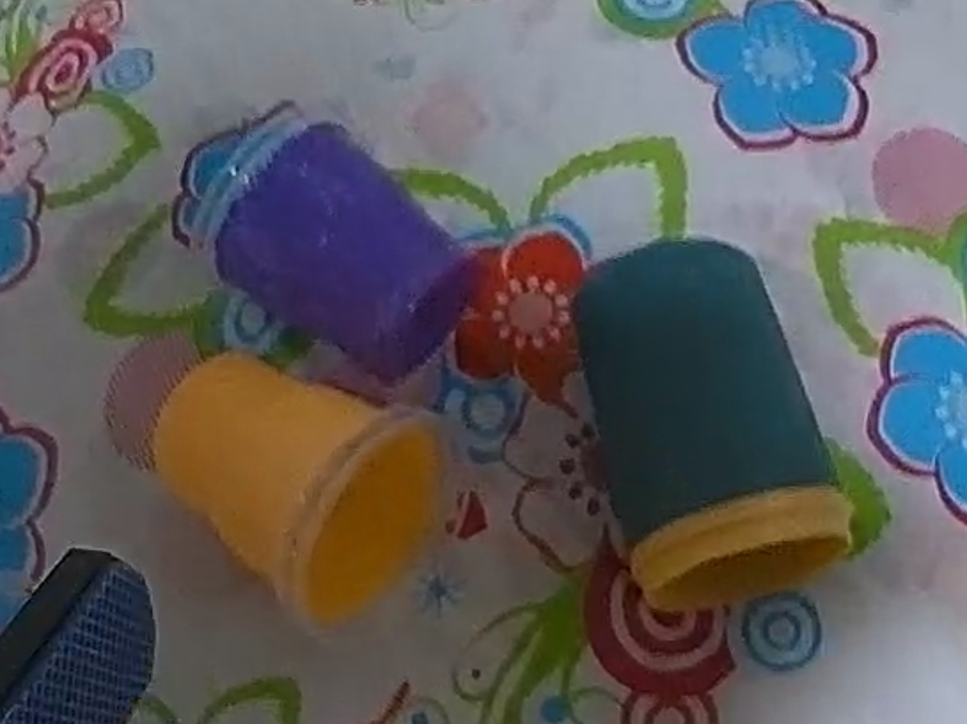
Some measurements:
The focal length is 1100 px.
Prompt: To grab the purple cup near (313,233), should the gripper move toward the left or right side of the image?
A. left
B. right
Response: A

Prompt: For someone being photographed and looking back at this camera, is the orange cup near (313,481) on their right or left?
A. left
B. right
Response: B

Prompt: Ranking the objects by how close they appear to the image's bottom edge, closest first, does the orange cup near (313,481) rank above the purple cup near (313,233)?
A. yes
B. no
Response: A

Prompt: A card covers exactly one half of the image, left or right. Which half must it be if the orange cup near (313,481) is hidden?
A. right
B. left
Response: B

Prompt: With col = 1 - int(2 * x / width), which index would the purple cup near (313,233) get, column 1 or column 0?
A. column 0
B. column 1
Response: B

